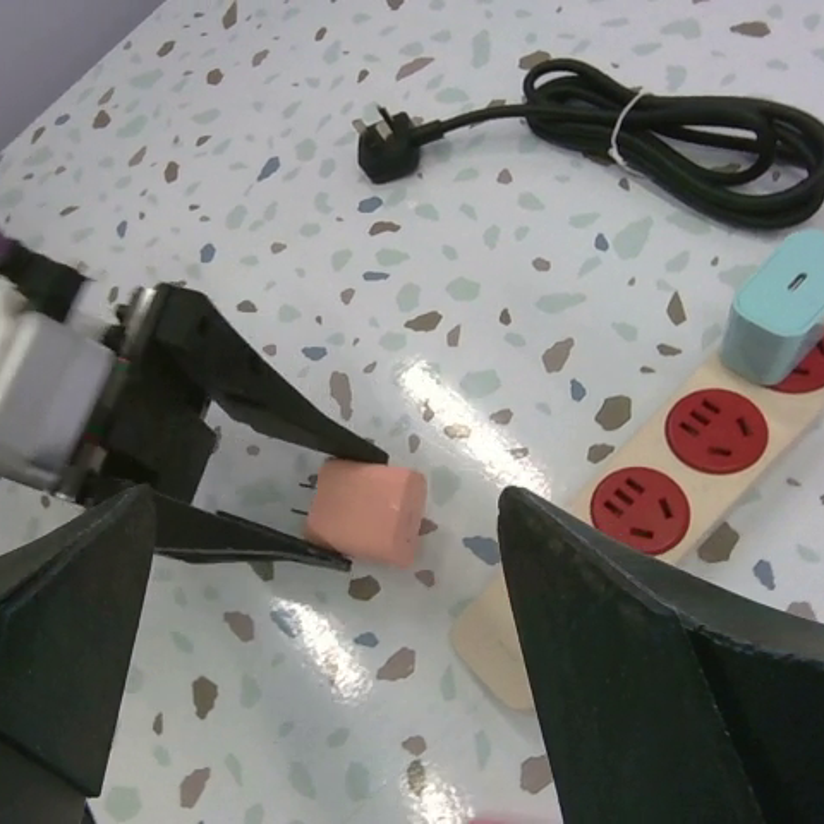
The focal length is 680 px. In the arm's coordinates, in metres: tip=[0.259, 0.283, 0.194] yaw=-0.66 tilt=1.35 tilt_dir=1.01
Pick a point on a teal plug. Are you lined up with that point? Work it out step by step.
Teal plug: at (785, 309)
Where the gripper would land if lowered straight down: (472, 618)
Gap right in the picture ≈ 0.129 m
Gap up in the picture ≈ 0.089 m
Picture right, in the arm's axes = (cos(yaw), sin(yaw)) = (cos(-0.66), sin(-0.66)) = (0.790, -0.613)
Picture up, in the arm's axes = (-sin(yaw), cos(yaw)) = (0.613, 0.790)
Move = gap right · picture right + gap up · picture up = 0.129 · (0.790, -0.613) + 0.089 · (0.613, 0.790) = (0.156, -0.009) m
Goal = tip + move = (0.259, 0.283) + (0.156, -0.009) = (0.415, 0.274) m
Distance to move = √(0.156² + (-0.009)²) = 0.156 m
Lined up (within 0.02 m)? 0.156 ≥ 0.02, so no
